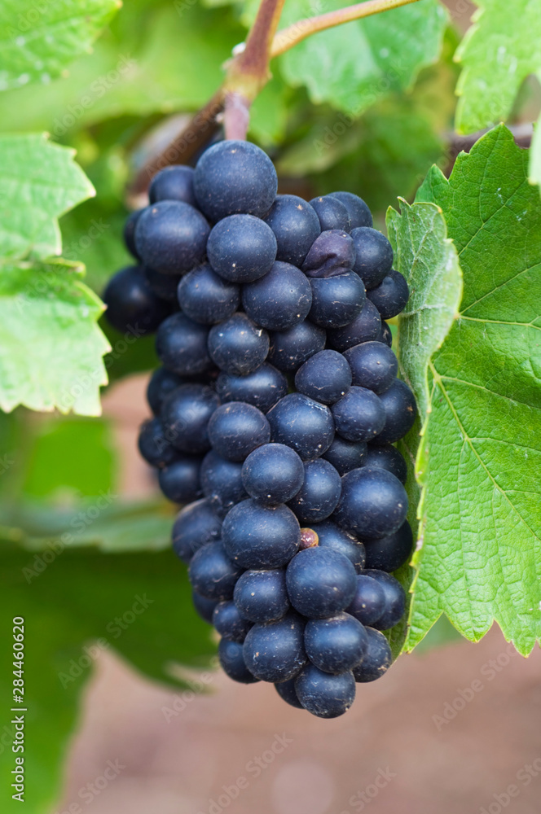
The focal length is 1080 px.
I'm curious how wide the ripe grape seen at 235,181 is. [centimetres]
1.6 centimetres.
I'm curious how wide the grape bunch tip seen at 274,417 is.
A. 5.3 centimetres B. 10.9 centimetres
A.
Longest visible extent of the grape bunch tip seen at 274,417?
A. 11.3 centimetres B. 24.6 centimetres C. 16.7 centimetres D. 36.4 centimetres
A.
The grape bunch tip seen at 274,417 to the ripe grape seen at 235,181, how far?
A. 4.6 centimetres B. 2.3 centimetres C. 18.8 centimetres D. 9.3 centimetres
A.
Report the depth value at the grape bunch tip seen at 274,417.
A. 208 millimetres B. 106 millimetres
A.
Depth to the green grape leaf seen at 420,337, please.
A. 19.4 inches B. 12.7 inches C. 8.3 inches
C.
